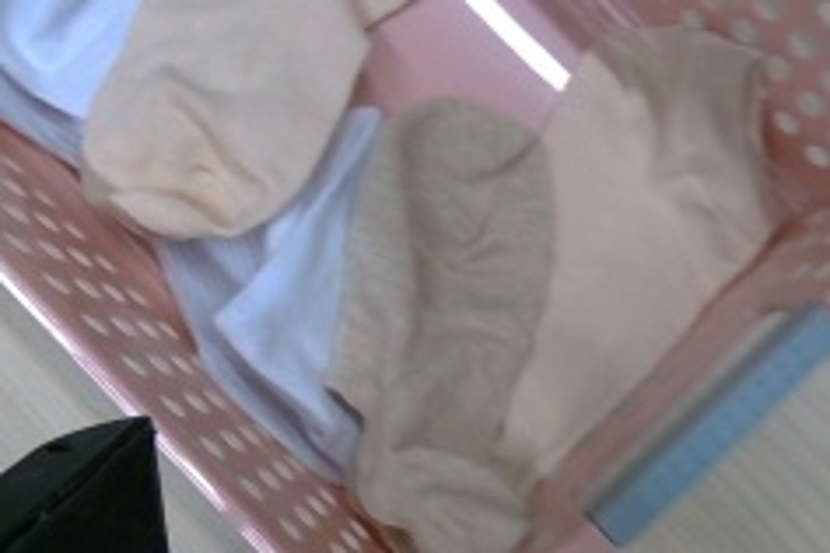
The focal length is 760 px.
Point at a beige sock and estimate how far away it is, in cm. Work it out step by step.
Position in the image: (450, 239)
Endpoints: (341, 329), (526, 346)
Span in the image = √((526 - 341)² + (346 - 329)²) = 186 px
Actual span ≈ 6.3 cm
Depth = focal length · actual span / span in the image = 760 · 6.3 / 186 = 25.7 cm
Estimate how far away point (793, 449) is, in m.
0.27
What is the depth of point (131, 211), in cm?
24.0
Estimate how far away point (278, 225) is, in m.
0.24
